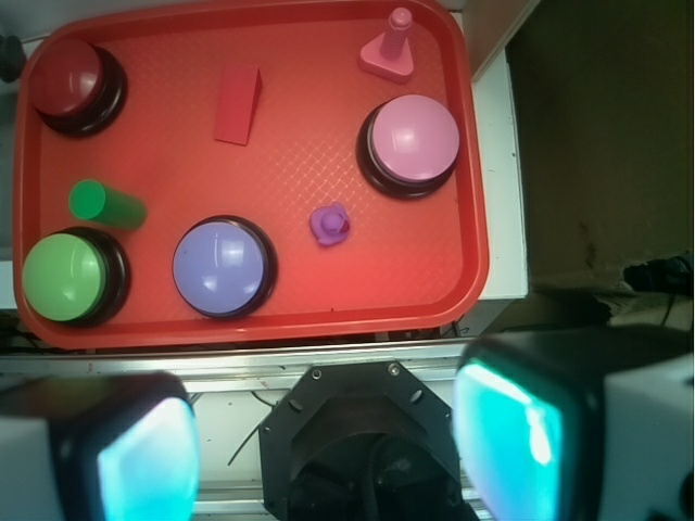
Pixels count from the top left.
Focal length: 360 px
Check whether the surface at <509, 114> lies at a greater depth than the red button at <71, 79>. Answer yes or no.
Yes
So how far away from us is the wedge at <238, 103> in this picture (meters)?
That's 0.307 meters.
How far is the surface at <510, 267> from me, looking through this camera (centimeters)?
I'd estimate 32.3 centimeters.
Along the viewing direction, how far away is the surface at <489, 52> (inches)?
11.2 inches from the camera.
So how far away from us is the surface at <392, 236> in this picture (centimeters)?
The camera is 30.7 centimeters from the surface at <392, 236>.
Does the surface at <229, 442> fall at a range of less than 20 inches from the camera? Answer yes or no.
Yes
